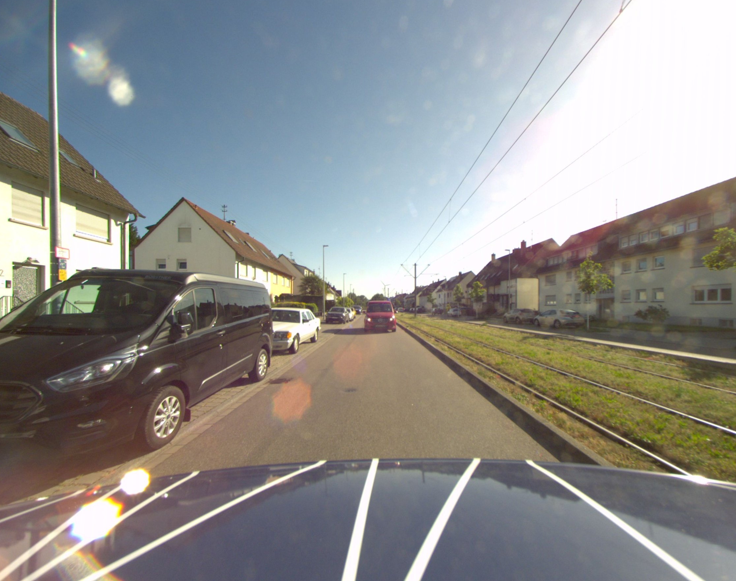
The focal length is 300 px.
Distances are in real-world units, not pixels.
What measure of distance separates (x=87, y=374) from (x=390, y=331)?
58.1 ft

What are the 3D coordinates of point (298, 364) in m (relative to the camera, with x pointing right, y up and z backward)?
(-2.05, -2.22, -8.82)

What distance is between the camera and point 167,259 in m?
26.5

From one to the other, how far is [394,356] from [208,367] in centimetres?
668

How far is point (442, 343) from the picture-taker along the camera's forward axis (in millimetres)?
13459

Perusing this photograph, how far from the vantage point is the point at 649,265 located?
24.6 metres

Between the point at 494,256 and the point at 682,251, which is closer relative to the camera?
the point at 682,251

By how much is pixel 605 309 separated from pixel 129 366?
37.5 metres

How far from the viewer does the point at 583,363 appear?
8614 millimetres

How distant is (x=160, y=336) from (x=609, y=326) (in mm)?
27620

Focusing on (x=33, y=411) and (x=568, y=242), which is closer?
(x=33, y=411)

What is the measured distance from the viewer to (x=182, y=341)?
11.7 ft

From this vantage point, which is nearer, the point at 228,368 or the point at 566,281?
the point at 228,368

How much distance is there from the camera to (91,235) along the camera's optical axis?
13.3 meters

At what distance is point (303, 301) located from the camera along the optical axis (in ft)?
116

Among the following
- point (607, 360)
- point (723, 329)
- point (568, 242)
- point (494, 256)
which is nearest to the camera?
point (607, 360)

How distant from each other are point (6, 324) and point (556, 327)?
25.3 meters

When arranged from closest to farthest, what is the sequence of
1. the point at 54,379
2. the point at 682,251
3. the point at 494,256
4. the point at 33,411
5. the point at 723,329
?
1. the point at 33,411
2. the point at 54,379
3. the point at 723,329
4. the point at 682,251
5. the point at 494,256

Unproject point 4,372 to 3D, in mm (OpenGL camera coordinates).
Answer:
(-3037, -689, -2547)

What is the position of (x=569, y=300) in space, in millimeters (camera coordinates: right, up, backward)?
(23855, -1182, -34909)

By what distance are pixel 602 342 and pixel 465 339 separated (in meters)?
6.34

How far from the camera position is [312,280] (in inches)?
1490

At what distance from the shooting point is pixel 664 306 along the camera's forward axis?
23.1 metres
